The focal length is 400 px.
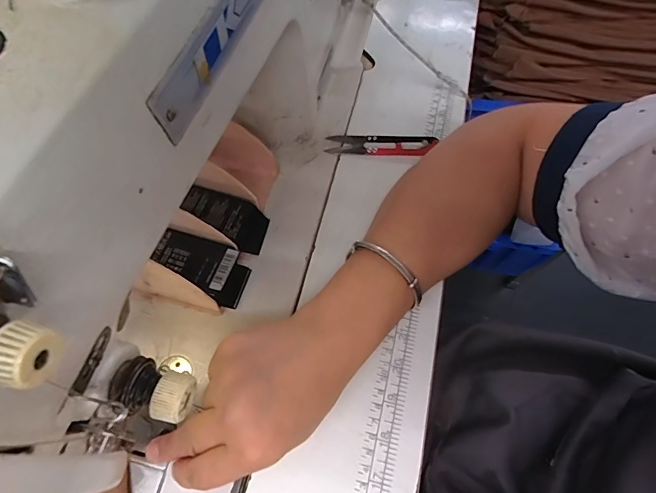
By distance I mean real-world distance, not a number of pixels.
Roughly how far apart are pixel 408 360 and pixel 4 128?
0.269m

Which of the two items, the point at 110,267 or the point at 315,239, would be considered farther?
the point at 315,239

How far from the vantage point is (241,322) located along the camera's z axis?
0.311m

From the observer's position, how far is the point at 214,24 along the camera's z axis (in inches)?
6.69

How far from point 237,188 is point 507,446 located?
1.166ft

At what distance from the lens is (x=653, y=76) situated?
51.2 centimetres

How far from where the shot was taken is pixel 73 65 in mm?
124

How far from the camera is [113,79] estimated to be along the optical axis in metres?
0.130

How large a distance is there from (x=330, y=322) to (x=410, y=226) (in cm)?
9.1

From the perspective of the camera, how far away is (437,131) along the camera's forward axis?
393 millimetres

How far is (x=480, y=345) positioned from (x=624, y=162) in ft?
0.847

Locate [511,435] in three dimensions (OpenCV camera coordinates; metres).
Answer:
(0.183, 0.188, 0.397)

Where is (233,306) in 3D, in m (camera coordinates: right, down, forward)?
(-0.074, 0.047, 0.313)

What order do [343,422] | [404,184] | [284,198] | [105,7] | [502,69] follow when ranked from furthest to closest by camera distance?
[502,69] → [284,198] → [404,184] → [343,422] → [105,7]

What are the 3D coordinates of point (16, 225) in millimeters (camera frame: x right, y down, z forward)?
(-86, -6, 110)

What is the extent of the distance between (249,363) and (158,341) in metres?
0.113

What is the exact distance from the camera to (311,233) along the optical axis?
1.125 ft

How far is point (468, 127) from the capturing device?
0.322m

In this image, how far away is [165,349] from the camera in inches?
11.88

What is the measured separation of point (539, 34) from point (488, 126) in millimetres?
301

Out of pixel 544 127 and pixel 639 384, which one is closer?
pixel 544 127

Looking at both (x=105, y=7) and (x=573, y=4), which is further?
(x=573, y=4)

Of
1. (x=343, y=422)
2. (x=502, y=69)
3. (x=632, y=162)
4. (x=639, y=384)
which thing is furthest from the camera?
(x=502, y=69)
